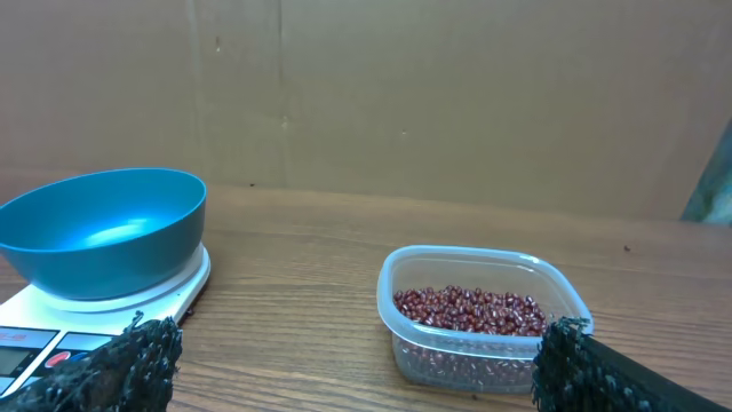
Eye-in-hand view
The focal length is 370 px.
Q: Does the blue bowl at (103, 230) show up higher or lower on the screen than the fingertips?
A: higher
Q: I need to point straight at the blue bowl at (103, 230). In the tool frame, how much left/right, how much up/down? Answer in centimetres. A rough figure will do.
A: left: 28 cm / down: 12 cm
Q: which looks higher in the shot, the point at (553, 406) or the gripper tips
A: the gripper tips
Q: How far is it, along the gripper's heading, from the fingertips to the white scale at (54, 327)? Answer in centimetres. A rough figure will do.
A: about 16 cm
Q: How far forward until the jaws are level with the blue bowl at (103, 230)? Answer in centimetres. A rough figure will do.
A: about 27 cm
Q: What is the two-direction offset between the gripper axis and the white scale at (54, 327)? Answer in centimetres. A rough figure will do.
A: left: 26 cm / down: 15 cm
